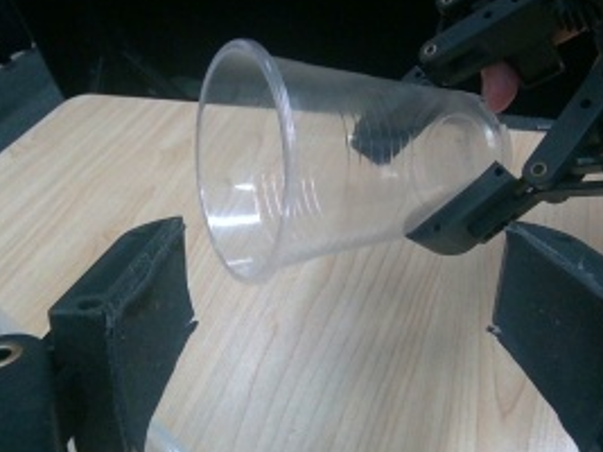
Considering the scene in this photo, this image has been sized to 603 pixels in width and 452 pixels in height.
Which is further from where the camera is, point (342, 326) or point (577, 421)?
point (342, 326)

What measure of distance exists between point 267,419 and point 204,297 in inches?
3.72

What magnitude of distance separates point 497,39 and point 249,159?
10.2 cm

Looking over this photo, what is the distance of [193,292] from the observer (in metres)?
0.317

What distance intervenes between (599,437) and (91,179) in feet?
1.399

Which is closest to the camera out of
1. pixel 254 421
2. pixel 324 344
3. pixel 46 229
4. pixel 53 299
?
pixel 254 421

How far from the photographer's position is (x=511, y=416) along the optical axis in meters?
0.233

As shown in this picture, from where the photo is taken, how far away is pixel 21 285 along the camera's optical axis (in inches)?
13.48

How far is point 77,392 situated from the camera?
68 mm

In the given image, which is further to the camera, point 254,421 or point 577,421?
point 254,421

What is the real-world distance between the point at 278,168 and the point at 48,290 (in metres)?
0.243

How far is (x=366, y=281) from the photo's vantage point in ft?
0.997

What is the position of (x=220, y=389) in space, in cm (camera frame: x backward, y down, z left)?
(-26.3, 8.9, 4.4)

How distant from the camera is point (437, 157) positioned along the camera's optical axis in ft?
0.508

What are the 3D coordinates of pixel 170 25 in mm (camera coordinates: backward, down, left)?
(-1304, -528, 347)

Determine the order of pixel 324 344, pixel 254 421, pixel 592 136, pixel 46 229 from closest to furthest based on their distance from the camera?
pixel 592 136
pixel 254 421
pixel 324 344
pixel 46 229

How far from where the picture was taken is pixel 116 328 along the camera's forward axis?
0.223 feet

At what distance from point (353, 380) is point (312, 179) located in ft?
0.538

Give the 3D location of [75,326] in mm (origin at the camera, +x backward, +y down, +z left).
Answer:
(-66, 14, 31)

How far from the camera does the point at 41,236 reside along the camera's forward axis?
379 mm

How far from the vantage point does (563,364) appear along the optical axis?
0.265 ft

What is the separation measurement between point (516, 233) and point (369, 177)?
0.166 ft

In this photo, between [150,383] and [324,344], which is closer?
[150,383]
